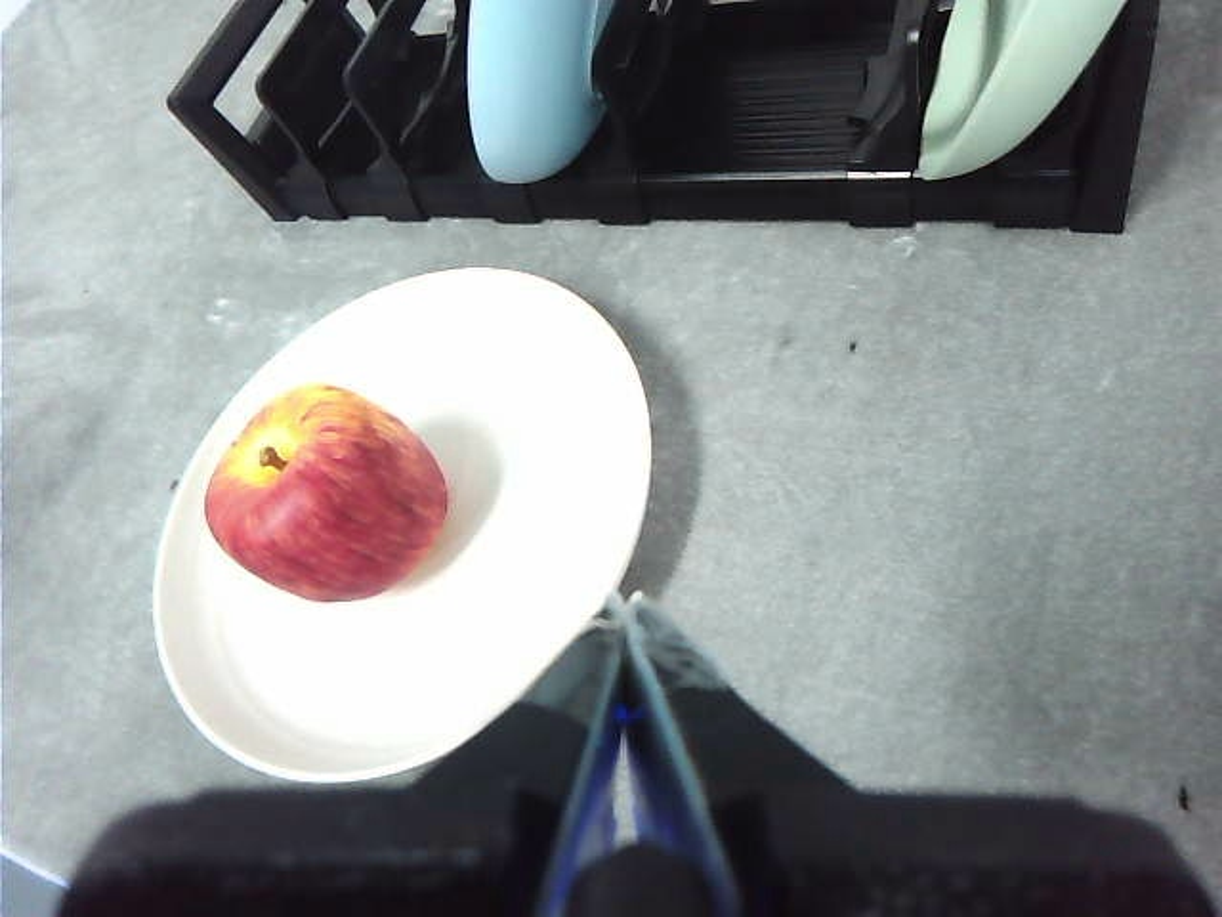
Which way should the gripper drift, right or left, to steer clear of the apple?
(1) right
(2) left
1
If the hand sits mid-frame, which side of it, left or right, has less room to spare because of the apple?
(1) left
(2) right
1
